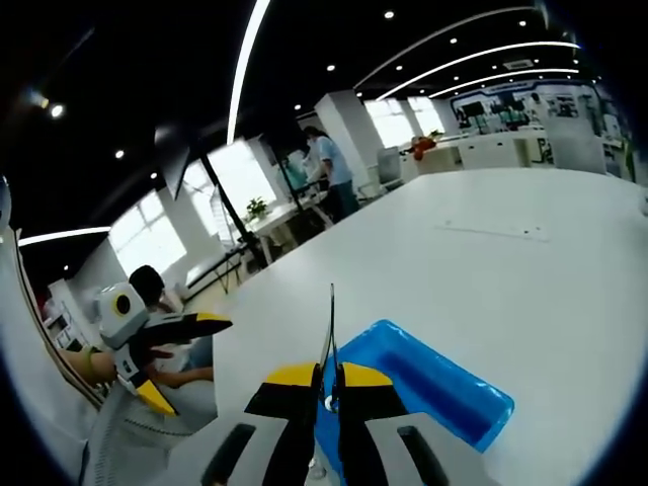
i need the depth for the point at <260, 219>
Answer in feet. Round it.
9
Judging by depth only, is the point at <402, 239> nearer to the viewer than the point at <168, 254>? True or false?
True.
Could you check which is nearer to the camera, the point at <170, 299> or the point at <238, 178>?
point at <170, 299>
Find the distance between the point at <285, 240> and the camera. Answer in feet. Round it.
10
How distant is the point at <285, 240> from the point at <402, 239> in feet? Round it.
9
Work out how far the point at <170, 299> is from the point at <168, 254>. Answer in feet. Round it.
3
